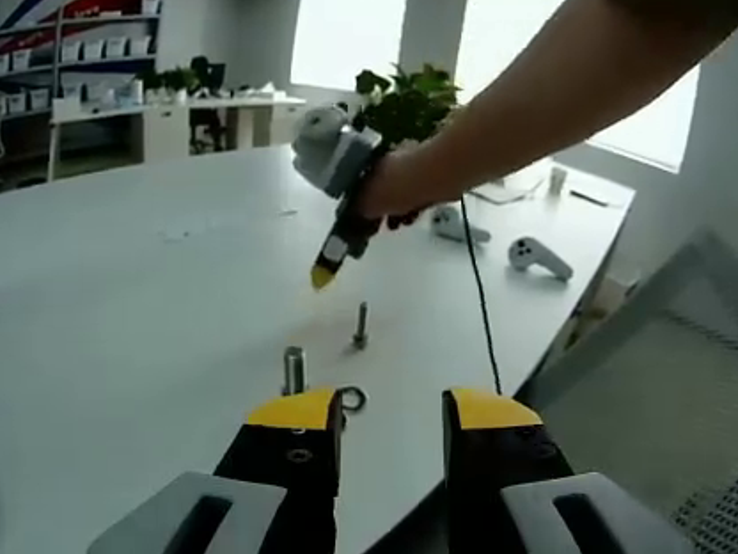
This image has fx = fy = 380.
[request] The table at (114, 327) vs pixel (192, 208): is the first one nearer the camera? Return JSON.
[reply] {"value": true}
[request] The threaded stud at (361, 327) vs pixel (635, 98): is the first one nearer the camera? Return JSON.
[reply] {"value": false}
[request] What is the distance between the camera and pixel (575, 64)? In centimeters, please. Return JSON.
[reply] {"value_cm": 18.4}
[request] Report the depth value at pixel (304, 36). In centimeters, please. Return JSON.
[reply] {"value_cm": 374.4}
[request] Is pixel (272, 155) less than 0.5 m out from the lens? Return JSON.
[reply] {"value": false}
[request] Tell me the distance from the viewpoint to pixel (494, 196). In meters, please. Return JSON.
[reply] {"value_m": 1.084}
